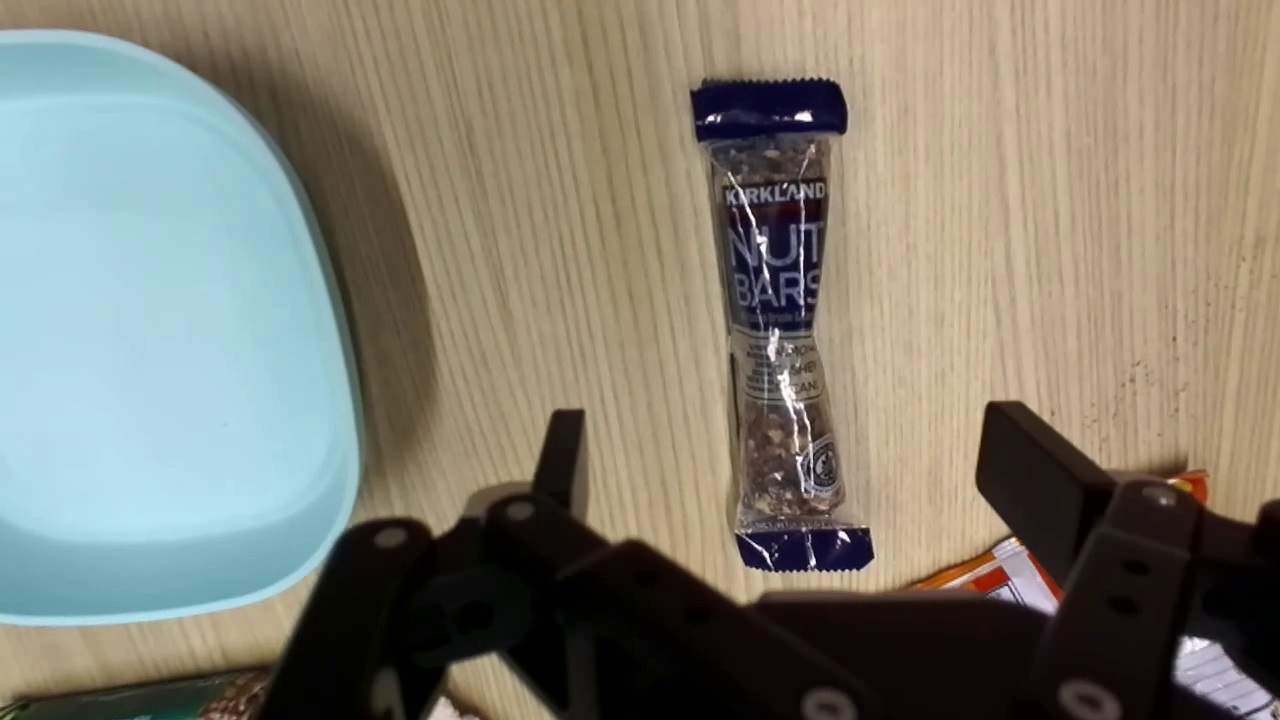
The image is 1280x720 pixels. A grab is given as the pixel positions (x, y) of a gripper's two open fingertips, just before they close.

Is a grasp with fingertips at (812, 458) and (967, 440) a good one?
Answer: No

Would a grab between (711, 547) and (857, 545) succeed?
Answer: No

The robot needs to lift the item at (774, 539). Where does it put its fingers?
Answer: [[697, 344], [844, 325]]

